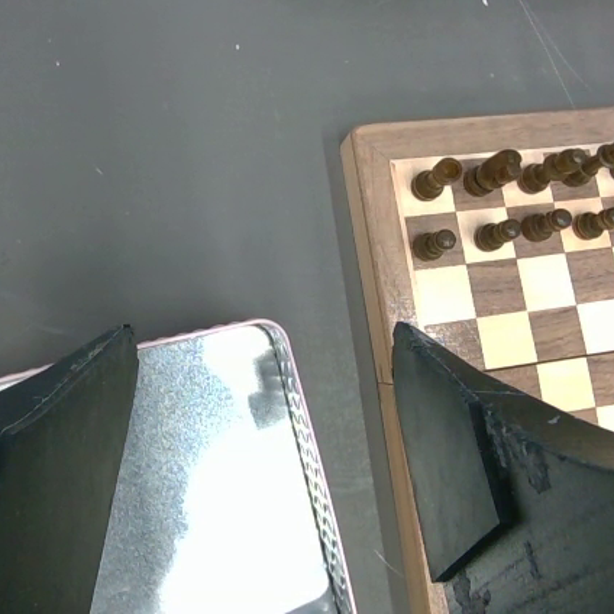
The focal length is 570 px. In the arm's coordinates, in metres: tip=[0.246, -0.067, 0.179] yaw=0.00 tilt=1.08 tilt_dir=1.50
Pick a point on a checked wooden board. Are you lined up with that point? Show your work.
Checked wooden board: at (595, 325)
Going straight down, the gripper lands at: (222, 363)
Gap right in the picture ≈ 0.208 m
Gap up in the picture ≈ 0.022 m
Picture right, in the arm's axes = (cos(yaw), sin(yaw)) = (cos(0.00), sin(0.00)) = (1.000, 0.000)
Picture up, in the arm's axes = (-sin(yaw), cos(yaw)) = (0.000, 1.000)
Move = gap right × picture right + gap up × picture up = 0.208 × (1.000, 0.000) + 0.022 × (0.000, 1.000) = (0.208, 0.022) m
Goal = tip + move = (0.246, -0.067) + (0.208, 0.022) = (0.454, -0.045) m
Length of the move = √(0.208² + 0.022²) = 0.209 m
Lined up (within 0.02 m)? 0.209 ≥ 0.02, so no
